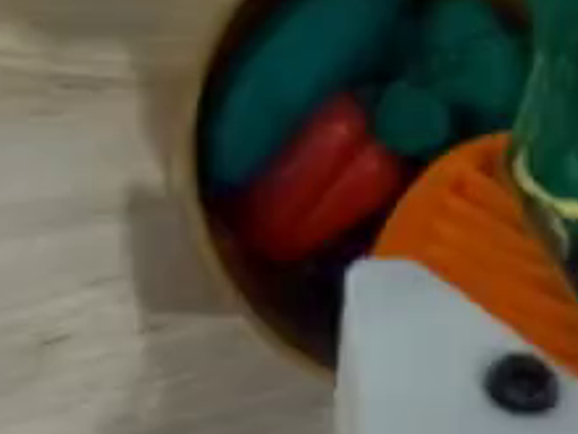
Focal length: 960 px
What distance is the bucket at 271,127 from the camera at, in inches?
approximately 10.6in

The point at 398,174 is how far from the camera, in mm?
approximately 296mm

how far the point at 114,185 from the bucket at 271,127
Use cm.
approximately 9.0cm

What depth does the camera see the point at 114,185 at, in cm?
approximately 33.9cm

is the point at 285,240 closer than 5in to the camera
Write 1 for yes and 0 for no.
0

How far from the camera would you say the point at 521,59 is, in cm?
approximately 30.3cm

